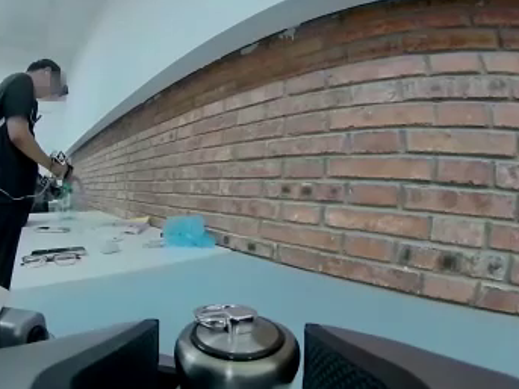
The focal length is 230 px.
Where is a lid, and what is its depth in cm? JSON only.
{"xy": [236, 367], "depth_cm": 6.9}
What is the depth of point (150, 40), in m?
0.839
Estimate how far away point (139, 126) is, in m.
1.189
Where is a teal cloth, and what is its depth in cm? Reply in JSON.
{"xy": [189, 233], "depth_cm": 72.6}
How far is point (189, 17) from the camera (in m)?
0.638
